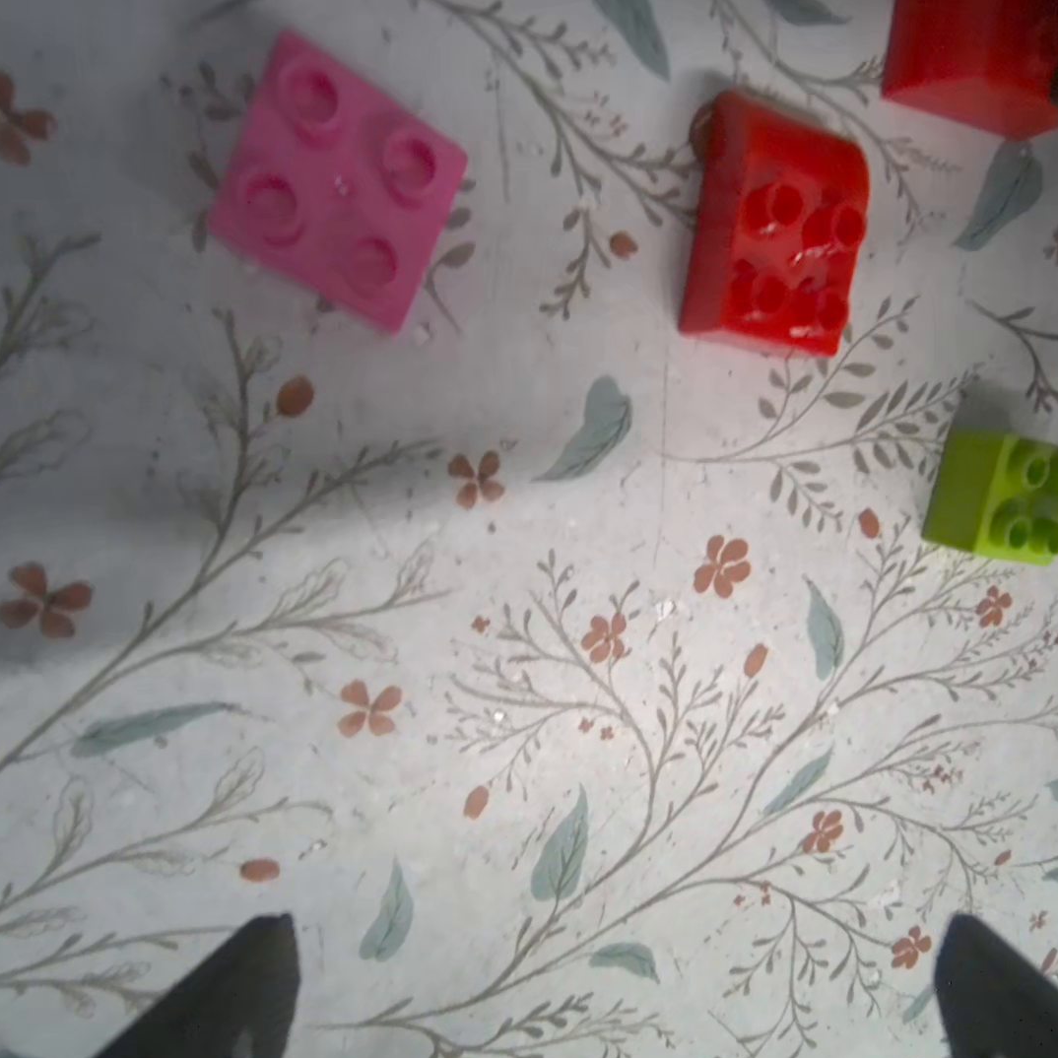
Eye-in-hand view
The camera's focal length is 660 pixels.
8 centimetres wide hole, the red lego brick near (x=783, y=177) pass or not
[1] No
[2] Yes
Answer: [2]
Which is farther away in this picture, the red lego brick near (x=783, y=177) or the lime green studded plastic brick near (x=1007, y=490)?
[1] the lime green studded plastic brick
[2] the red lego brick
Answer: [1]
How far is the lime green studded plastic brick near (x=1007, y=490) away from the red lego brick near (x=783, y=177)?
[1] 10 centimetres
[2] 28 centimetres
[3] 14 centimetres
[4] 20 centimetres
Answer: [1]
